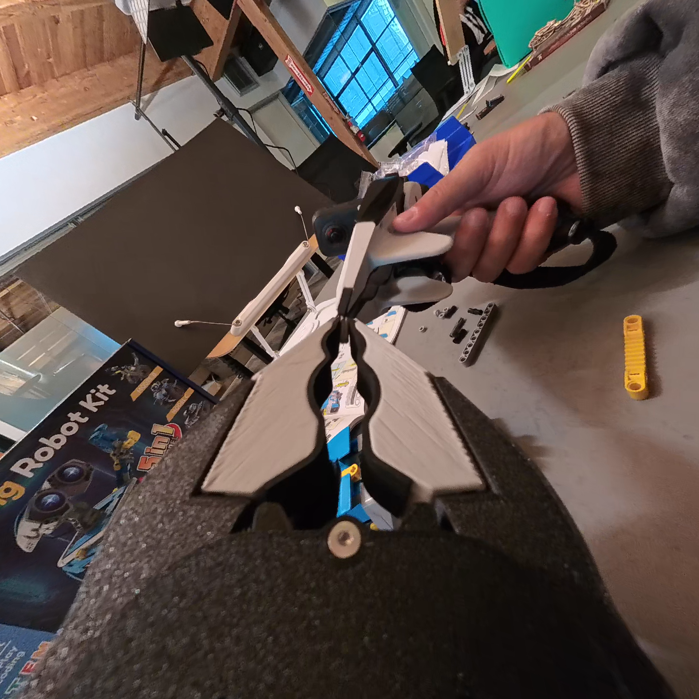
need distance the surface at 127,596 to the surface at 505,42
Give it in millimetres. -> 1537 millimetres
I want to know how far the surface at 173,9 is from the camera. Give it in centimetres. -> 64.0 centimetres
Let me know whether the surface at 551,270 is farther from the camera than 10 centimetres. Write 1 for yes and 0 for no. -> 1
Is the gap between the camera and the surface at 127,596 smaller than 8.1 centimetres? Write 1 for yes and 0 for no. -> 1
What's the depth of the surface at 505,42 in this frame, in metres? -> 0.989 metres
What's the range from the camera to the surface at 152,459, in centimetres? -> 35.3 centimetres
